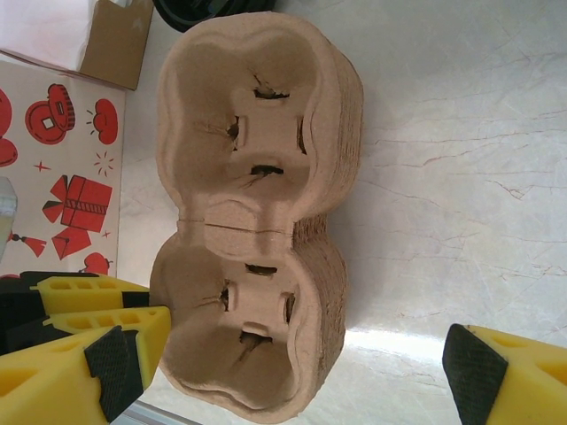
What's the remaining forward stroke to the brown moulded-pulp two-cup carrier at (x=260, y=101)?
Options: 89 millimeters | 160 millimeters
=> 160 millimeters
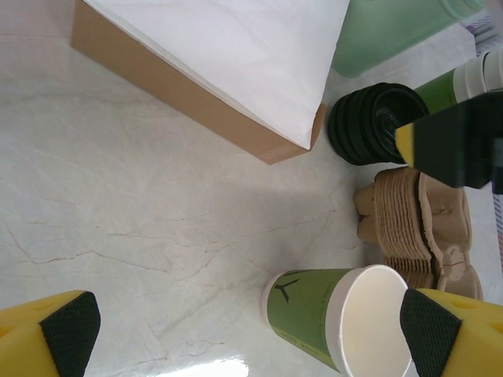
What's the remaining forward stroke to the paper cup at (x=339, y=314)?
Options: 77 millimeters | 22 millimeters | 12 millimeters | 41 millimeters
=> 77 millimeters
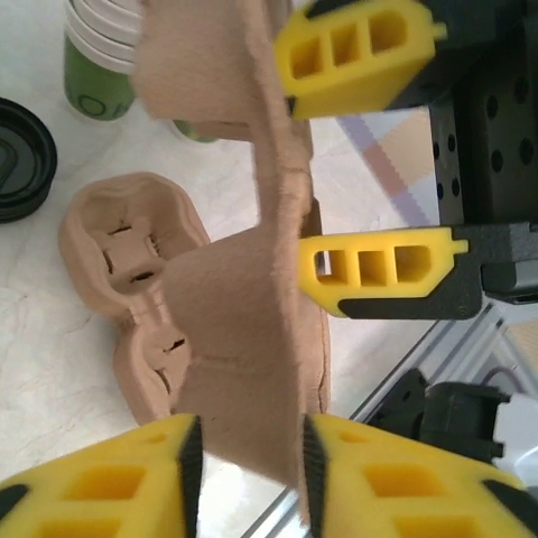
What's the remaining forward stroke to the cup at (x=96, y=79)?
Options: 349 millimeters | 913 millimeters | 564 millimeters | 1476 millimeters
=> 349 millimeters
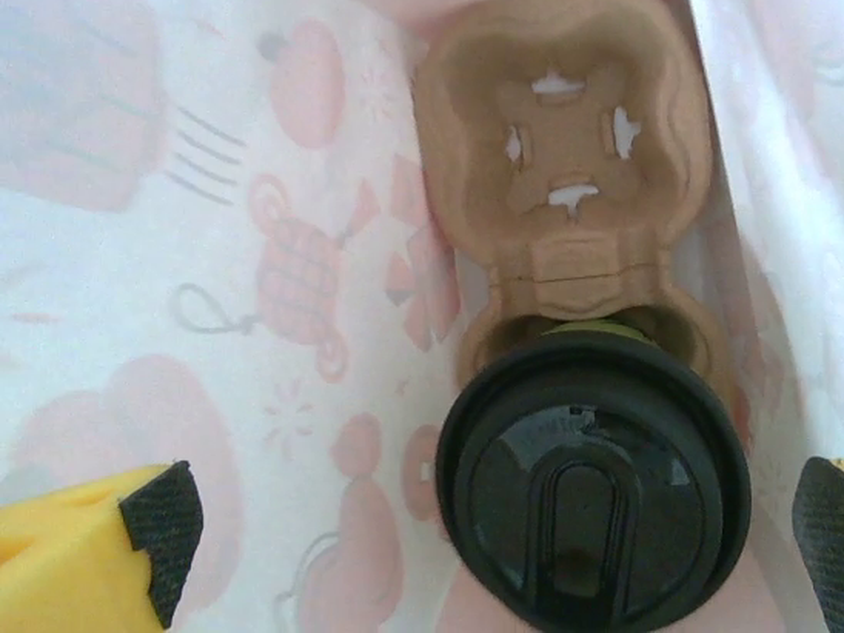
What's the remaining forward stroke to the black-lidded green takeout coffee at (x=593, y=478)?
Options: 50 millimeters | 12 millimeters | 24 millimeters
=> 50 millimeters
